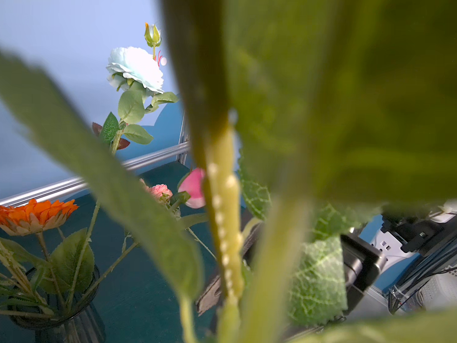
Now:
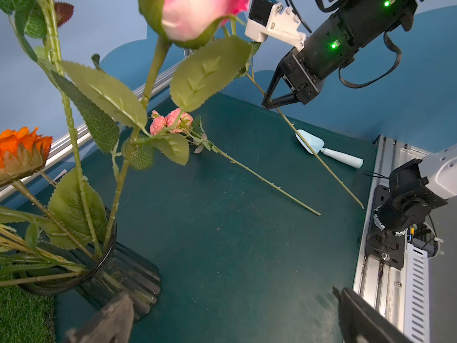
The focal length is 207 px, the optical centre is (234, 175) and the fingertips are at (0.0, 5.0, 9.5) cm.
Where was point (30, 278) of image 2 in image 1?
[18, 312]
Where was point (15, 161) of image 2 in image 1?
[52, 221]
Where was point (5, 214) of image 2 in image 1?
[21, 255]
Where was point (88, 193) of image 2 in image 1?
[86, 251]
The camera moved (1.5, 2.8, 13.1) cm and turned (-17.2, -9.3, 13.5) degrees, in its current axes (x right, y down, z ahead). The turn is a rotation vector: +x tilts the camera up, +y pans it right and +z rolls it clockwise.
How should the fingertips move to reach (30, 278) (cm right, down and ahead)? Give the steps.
In image 1: (18, 312)
Lens distortion: small
Corrected for the turn = (18, 312) rotated by (17.2, 9.3, -13.5) degrees = (123, 256)
Shift in x = 123 - 30 = 93 px
Pixels from centre = 123 - 234 = -111 px
Depth = (focal length * move right - pixels from centre * move ahead) / shift = (207 * 1.5 - (-111) * 13.1) / 93 = (310.5 - (-1454.1)) / 93 = 1764.6 / 93 = 19.0 cm
Right of the camera: about -18.8 cm
Down from the camera: about 8.7 cm
Offset = (right, down, depth) - fingertips = (-18.8, 8.7, 19.0) - (0.0, 5.0, 9.5) = (-18.8, 3.7, 9.5) cm
Between the fingers? no
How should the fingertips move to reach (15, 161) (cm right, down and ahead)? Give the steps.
In image 1: (52, 221)
Lens distortion: small
Corrected for the turn = (52, 221) rotated by (17.2, 9.3, -13.5) degrees = (117, 188)
Shift in x = 117 - 15 = 102 px
Pixels from centre = 117 - 234 = -117 px
Depth = (focal length * move right - pixels from centre * move ahead) / shift = (207 * 1.5 - (-117) * 13.1) / 102 = (310.5 - (-1532.7)) / 102 = 1843.2 / 102 = 18.1 cm
Right of the camera = (x - centre x) * depth / focal length = (15 - 234) * 18.1 / 207 = -19.1 cm
Down from the camera = (y - centre y) * depth / focal length = (161 - 175) * 18.1 / 207 = -1.2 cm
Offset = (right, down, depth) - fingertips = (-19.1, -1.2, 18.1) - (0.0, 5.0, 9.5) = (-19.1, -6.2, 8.6) cm
Between the fingers? no
